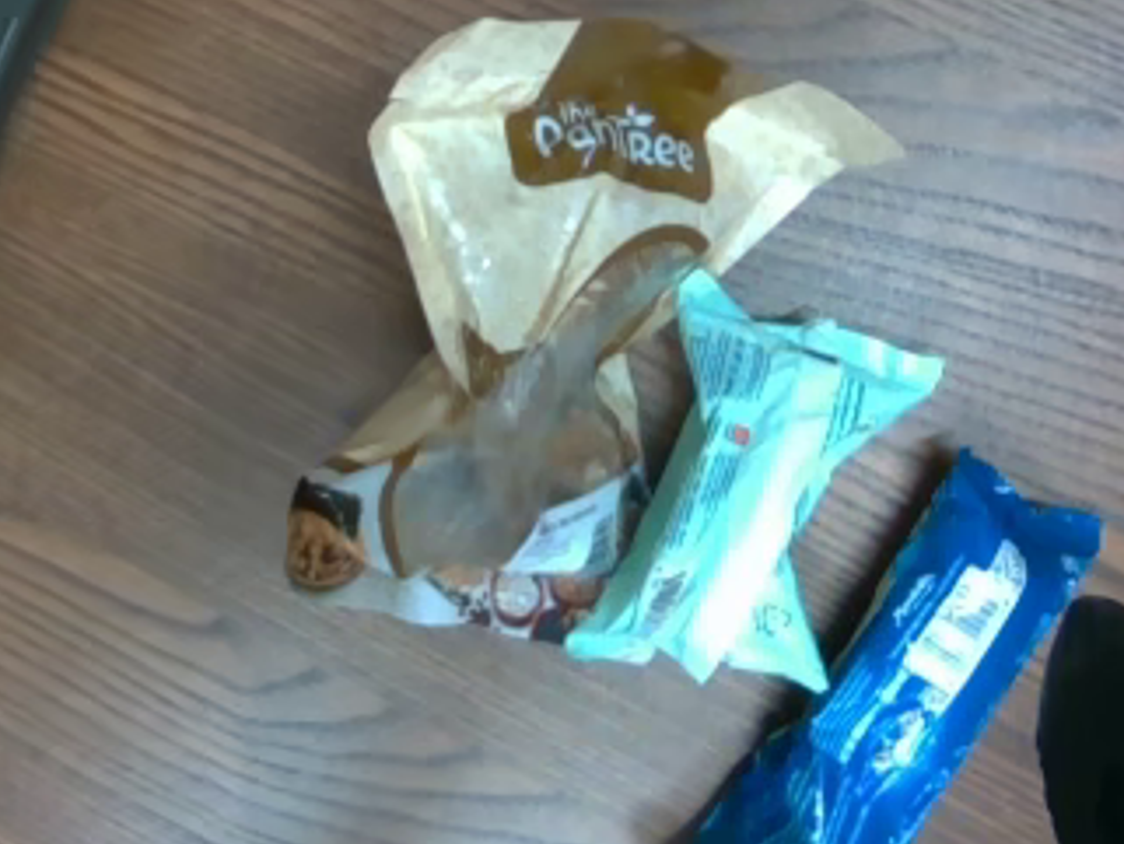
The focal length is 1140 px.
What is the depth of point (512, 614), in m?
0.347
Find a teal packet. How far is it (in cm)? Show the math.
Position in the image: (803, 383)
Opposite edges: (687, 667), (811, 325)
Apparent size = sqrt((811 - 687)^2 + (667 - 325)^2) = 364 px
True size ≈ 11.1 cm
Distance = focal length * true size / apparent size = 1140 * 11.1 / 364 = 34.8 cm
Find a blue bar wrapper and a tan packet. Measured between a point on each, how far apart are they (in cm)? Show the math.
Blue bar wrapper: pixel (814, 828), depth ≈ 33.8 cm
Tan packet: pixel (593, 162), depth ≈ 31.2 cm
Gap across the image ≈ 20.9 cm
Depth gap = 33.8 - 31.2 = 2.6 cm
Straight-line distance = sqrt(gap across the image^2 + depth gap^2) = sqrt(20.9^2 + 2.6^2) = 21.1 cm
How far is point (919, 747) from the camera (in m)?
0.337
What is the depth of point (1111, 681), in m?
0.082
